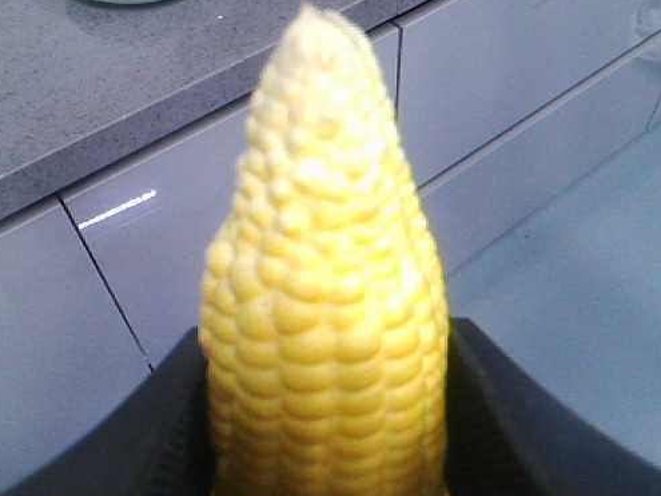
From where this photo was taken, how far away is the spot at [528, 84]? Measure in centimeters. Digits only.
101.7
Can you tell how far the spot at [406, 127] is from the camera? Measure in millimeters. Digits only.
877
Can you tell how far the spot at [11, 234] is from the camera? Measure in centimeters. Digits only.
57.4
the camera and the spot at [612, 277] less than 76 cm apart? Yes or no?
no
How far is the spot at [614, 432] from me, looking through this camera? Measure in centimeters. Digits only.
122.4
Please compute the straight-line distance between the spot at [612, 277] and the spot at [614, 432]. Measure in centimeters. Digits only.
33.9
